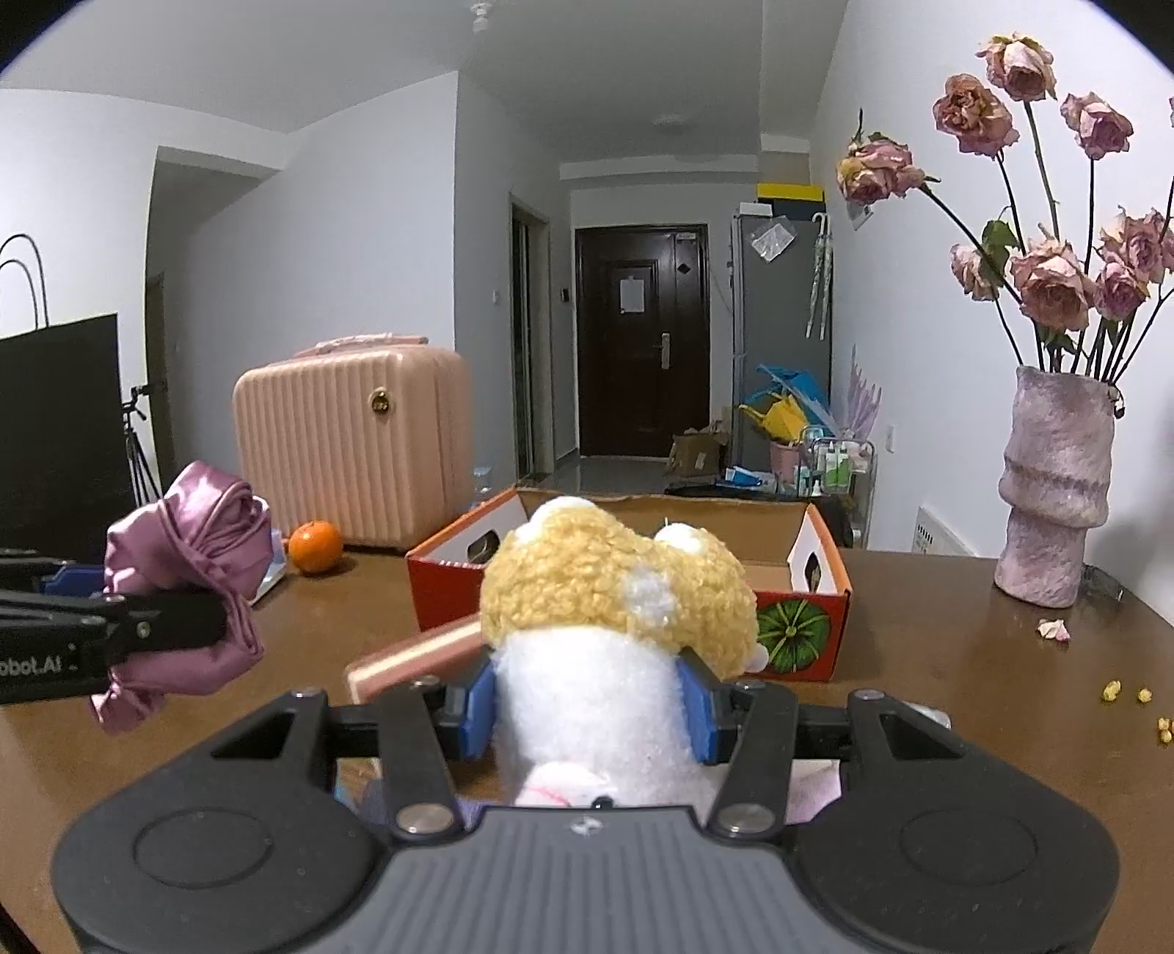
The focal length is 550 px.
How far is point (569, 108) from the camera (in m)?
2.873
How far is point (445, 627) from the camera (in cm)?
30.1
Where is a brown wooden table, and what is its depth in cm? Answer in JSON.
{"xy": [952, 660], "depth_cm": 35.8}
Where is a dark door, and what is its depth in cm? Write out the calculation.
Position in the image: (639, 339)
Edges: (578, 342), (709, 340)
Span in pixels = sqrt((709 - 578)**2 + (342 - 340)**2) = 131 px
Real span ~ 116.3 cm
Distance = focal length * real span / span in pixels = 550 * 116.3 / 131 = 488.3 cm
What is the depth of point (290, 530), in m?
0.631
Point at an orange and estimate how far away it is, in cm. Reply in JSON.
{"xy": [315, 548], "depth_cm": 54.3}
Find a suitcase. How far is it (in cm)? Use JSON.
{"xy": [353, 447], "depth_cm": 57.2}
